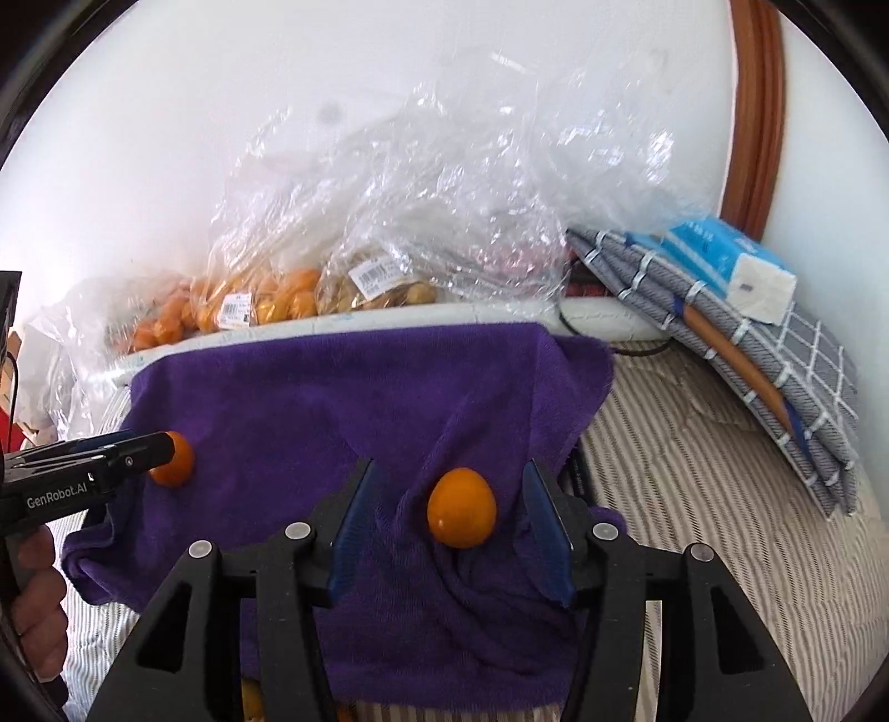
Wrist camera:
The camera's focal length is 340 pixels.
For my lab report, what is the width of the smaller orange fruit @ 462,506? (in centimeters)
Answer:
About 3.2 centimeters.
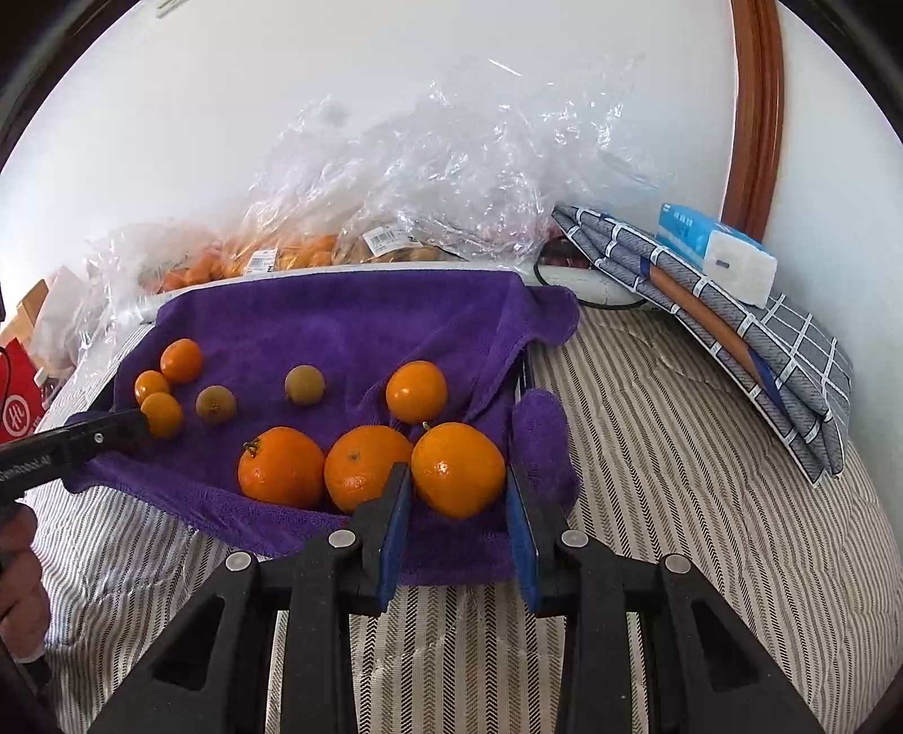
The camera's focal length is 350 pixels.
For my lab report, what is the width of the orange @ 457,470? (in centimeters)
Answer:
About 2.9 centimeters.
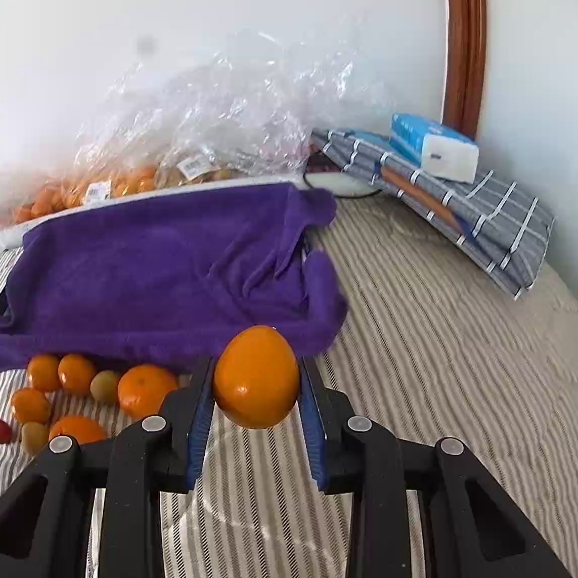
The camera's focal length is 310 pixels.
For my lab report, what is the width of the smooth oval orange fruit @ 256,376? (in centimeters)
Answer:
About 2.9 centimeters.
